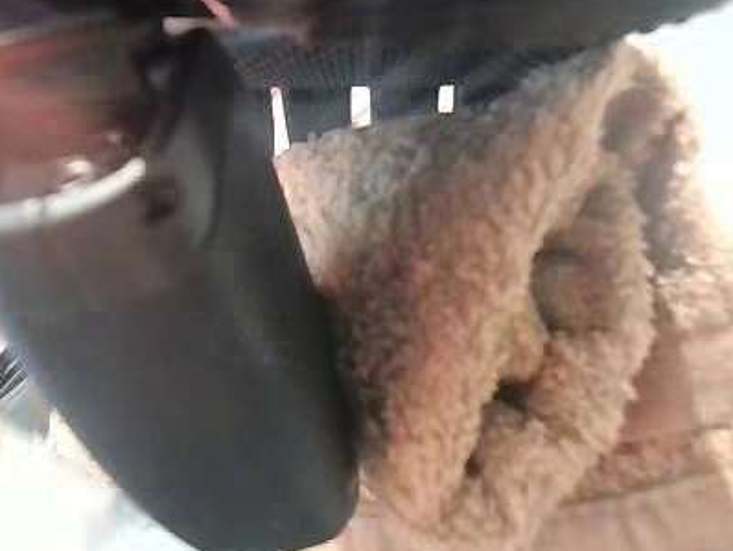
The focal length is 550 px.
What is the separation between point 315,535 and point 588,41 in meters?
0.07

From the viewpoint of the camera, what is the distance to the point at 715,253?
0.10m

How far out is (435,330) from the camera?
0.250ft

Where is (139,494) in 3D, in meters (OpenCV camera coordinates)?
(-0.030, 0.029, 0.075)

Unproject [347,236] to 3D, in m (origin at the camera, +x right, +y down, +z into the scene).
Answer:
(-0.003, -0.006, 0.086)

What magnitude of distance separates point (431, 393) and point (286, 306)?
2.3 centimetres

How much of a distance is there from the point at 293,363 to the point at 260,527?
25 millimetres

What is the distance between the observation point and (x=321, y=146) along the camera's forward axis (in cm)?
9.2

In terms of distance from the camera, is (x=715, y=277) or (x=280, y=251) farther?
(x=715, y=277)

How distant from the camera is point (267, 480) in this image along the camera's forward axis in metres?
0.08

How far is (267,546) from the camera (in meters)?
0.08

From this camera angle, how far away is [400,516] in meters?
0.08

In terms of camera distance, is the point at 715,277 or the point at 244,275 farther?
the point at 715,277

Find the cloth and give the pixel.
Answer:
[536, 314]

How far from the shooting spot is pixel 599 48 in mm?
73

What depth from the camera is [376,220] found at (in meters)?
0.08
